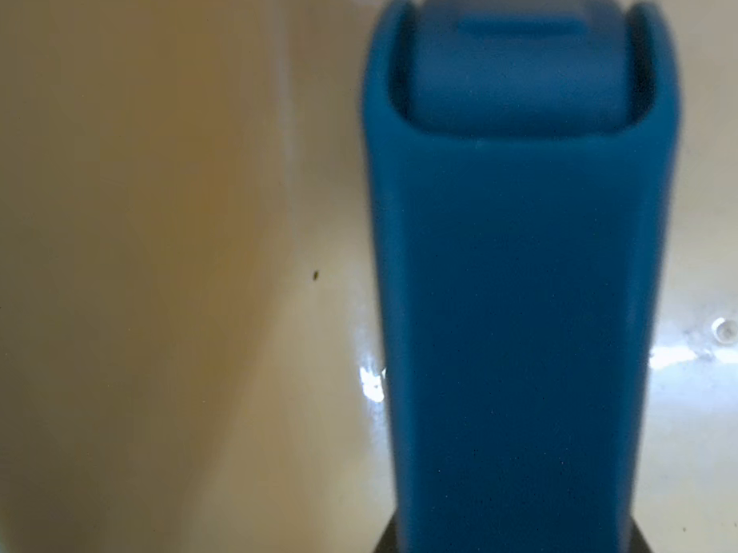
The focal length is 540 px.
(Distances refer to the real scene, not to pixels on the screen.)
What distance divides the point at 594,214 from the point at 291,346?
0.315 feet

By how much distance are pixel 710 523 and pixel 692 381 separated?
43mm

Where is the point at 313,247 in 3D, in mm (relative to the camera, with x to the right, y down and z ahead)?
(-11, -6, 122)

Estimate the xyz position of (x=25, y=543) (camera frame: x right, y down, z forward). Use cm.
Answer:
(-3.8, 2.8, 7.9)

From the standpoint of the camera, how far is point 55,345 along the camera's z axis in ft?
0.26

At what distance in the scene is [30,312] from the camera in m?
0.08

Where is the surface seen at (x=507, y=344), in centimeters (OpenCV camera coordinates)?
(1.3, 0.6, 4.8)

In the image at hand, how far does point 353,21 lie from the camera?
3.96 inches

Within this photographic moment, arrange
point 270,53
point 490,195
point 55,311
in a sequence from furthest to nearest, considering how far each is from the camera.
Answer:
1. point 270,53
2. point 55,311
3. point 490,195

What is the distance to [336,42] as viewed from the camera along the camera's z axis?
10.3 cm

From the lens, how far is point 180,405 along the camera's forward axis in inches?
3.94

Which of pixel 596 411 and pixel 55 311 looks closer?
pixel 596 411

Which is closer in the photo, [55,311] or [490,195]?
[490,195]

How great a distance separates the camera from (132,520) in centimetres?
9.3

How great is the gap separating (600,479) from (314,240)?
8.0cm

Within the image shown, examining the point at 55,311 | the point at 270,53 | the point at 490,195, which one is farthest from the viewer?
the point at 270,53

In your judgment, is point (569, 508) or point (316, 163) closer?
point (569, 508)

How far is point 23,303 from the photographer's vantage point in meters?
0.07

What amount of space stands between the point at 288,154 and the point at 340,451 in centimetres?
7.2

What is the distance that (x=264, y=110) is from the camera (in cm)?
10.7

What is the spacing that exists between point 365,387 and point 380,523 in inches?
1.65

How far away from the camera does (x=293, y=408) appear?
133mm

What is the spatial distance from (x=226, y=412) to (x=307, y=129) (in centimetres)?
5.1
